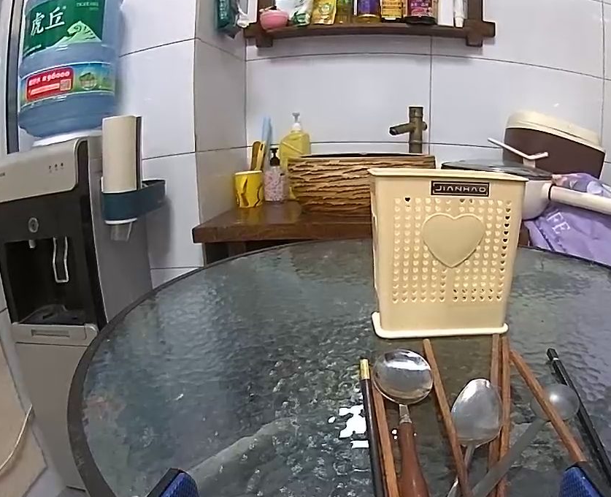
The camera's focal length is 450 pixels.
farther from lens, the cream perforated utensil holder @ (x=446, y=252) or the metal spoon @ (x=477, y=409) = cream perforated utensil holder
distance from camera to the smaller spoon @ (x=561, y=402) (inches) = 10.5
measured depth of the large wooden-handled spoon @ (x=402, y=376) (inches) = 12.2
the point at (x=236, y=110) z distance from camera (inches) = 54.0
